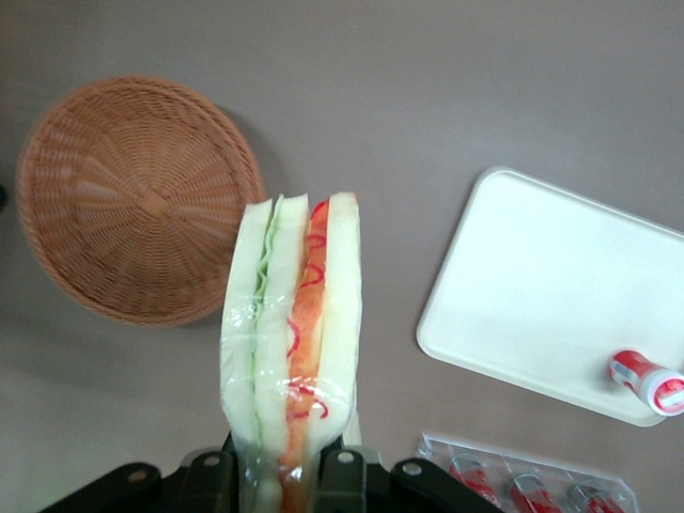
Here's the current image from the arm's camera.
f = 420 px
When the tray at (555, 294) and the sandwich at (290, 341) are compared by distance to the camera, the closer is the sandwich.
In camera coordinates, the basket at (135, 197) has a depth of 52 cm.
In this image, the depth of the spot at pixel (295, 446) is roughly 11 cm.
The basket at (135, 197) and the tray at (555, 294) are 56 cm apart.
